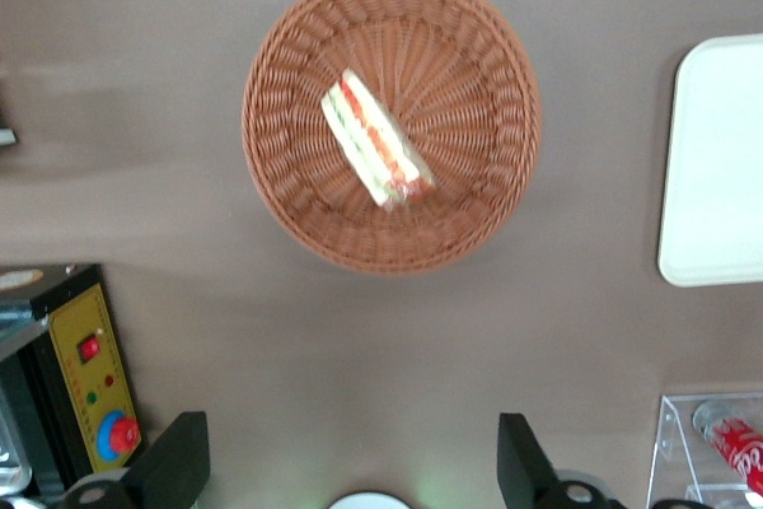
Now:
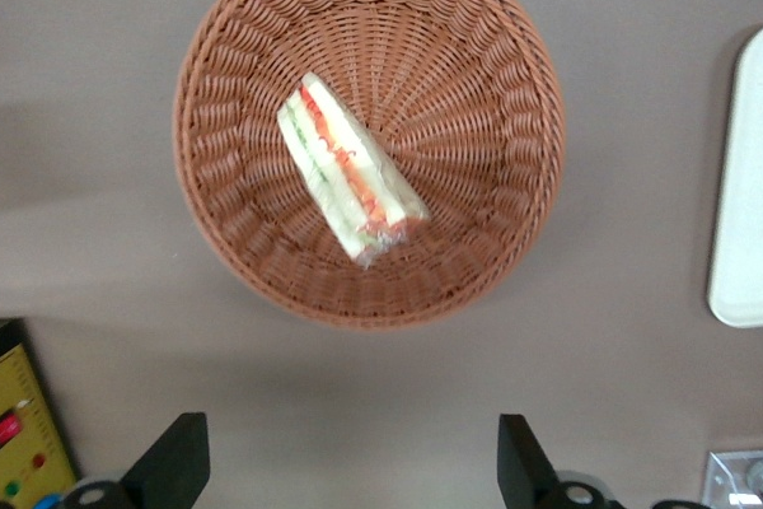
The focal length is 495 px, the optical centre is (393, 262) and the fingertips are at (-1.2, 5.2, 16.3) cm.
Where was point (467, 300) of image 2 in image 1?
[463, 252]
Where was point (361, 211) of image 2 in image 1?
[386, 171]
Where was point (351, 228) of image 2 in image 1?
[379, 183]
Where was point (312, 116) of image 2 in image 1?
[349, 102]
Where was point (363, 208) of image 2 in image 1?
[388, 168]
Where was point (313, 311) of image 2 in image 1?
[341, 257]
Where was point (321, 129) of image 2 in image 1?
[356, 111]
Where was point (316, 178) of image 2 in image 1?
[351, 148]
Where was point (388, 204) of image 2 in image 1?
[407, 166]
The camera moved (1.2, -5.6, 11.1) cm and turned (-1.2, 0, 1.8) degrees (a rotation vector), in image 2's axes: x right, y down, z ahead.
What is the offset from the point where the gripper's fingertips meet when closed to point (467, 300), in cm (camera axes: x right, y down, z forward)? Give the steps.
Match in image 1: (463, 252)
Lens distortion: small
With the camera's turn undone = (463, 252) rotated by (1.2, 0, -1.8) degrees = (463, 239)
Parallax in y = 239 - 300 = -61 px
Pixels from centre = 239 - 262 = -23 px
Depth = (focal length · move down - pixels from centre · move ahead) / parallax = (495 · (-5.6) - (-23) · 11.1) / (-61) = (-2772 - (-255.3)) / (-61) = -2516.7 / (-61) = 41.3 cm
Right of the camera = (x - centre x) · depth / focal length = (467 - 393) · 41.3 / 495 = 6.2 cm
Down from the camera = (y - centre y) · depth / focal length = (300 - 262) · 41.3 / 495 = 3.2 cm
From the fingertips = (right, down, depth) - fingertips = (6.2, 3.2, 41.3) - (-1.2, 5.2, 16.3) = (7.4, -2.0, 25.0) cm
Between the fingers? no
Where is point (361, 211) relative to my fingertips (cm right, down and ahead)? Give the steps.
Match in image 1: (386, 171)
Lens distortion: small
With the camera's turn undone = (386, 171) rotated by (1.2, 0, -1.8) degrees = (383, 161)
Parallax in y = 161 - 211 = -50 px
Pixels from centre = 161 - 262 = -101 px
Depth = (focal length · move down - pixels from centre · move ahead) / parallax = (495 · (-5.6) - (-101) · 11.1) / (-50) = (-2772 - (-1121.1)) / (-50) = -1650.9 / (-50) = 33.0 cm
Right of the camera = (x - centre x) · depth / focal length = (361 - 393) · 33.0 / 495 = -2.1 cm
Down from the camera = (y - centre y) · depth / focal length = (211 - 262) · 33.0 / 495 = -3.4 cm
From the fingertips = (right, down, depth) - fingertips = (-2.1, -3.4, 33.0) - (-1.2, 5.2, 16.3) = (-0.9, -8.6, 16.7) cm
Between the fingers? no
